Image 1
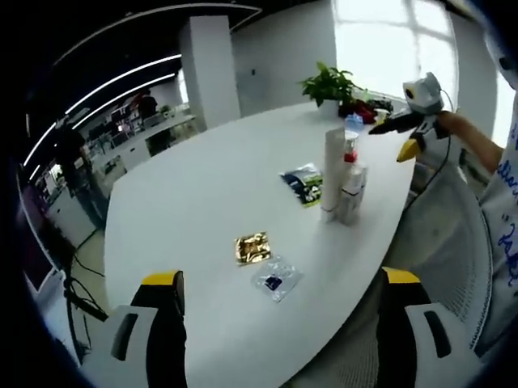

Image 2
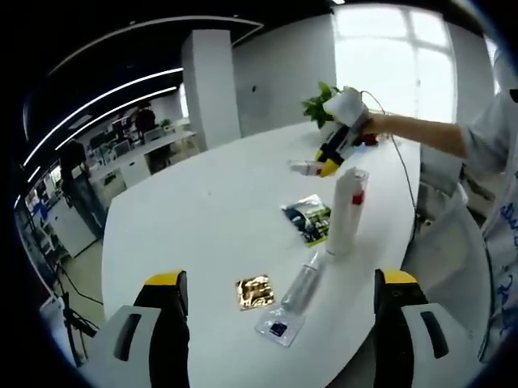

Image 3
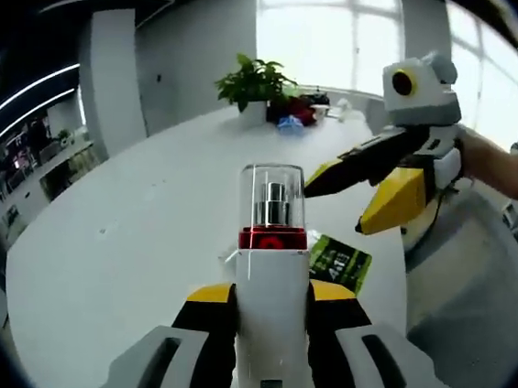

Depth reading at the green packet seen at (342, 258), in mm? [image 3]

265

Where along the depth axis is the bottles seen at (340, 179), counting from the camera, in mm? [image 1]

280

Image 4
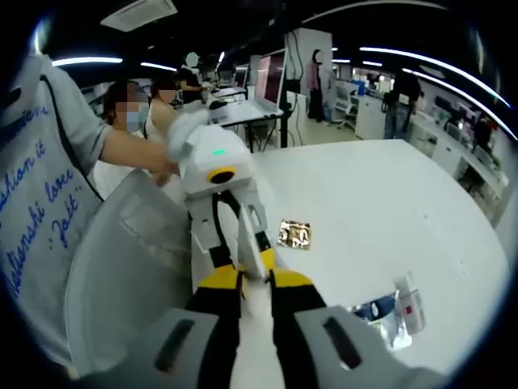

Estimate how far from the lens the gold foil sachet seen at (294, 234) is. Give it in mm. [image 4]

320

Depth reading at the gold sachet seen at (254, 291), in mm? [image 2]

275

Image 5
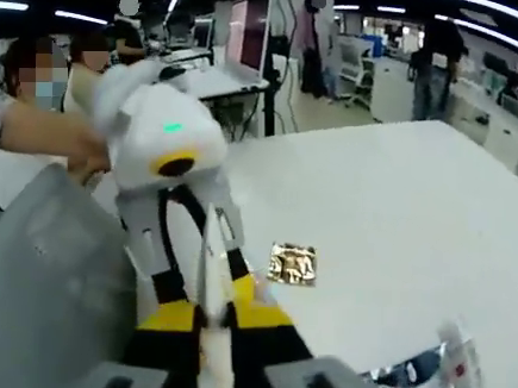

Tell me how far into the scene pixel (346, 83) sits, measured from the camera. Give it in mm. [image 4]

2344

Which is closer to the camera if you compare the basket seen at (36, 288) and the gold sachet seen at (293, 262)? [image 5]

basket

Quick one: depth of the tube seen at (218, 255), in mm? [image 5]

127

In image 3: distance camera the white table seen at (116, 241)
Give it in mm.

317

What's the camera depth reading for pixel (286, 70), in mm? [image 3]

1838

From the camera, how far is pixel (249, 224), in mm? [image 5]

377

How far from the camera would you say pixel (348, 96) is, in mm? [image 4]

2406

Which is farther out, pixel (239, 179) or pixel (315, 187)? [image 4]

pixel (315, 187)

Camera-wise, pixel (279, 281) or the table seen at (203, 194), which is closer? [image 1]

pixel (279, 281)

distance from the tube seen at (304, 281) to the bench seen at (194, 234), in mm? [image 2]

307

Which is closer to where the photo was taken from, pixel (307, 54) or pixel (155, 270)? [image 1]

pixel (155, 270)

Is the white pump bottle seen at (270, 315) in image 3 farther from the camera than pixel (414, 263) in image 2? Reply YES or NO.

NO

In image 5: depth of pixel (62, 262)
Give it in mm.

211

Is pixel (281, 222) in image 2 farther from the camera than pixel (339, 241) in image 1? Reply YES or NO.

YES

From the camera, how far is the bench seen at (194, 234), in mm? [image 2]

409

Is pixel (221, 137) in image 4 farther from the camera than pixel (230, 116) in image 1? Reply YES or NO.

NO

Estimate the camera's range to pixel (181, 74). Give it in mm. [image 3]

2189

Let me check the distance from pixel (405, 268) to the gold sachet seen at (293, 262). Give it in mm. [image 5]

169

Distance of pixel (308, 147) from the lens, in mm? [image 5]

580

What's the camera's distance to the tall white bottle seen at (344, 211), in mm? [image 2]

239

